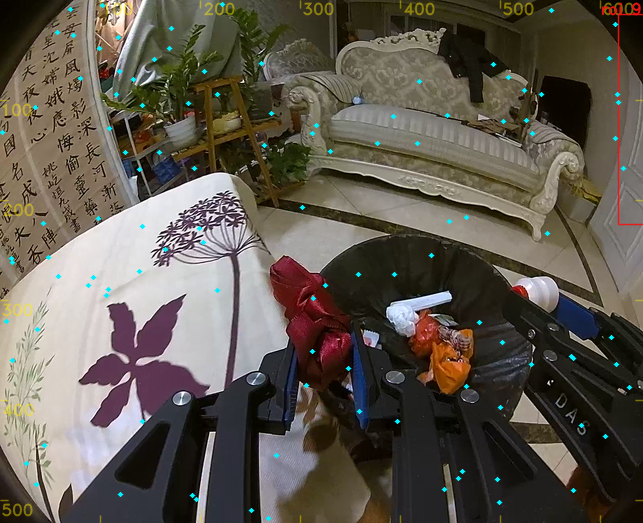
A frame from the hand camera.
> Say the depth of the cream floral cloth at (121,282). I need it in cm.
18.4 centimetres
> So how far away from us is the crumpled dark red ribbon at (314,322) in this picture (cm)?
10.1 centimetres
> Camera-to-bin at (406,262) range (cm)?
34.1 centimetres
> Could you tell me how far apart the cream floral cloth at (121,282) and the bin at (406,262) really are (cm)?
35.8 centimetres
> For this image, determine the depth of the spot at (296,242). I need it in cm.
114.6 centimetres
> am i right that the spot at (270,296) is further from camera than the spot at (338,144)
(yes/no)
No
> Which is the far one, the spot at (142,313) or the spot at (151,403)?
The spot at (142,313)
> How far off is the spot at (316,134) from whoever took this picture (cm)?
131.6 centimetres
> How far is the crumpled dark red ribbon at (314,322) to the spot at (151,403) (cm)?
12.5 centimetres
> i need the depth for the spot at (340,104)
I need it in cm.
126.3 centimetres
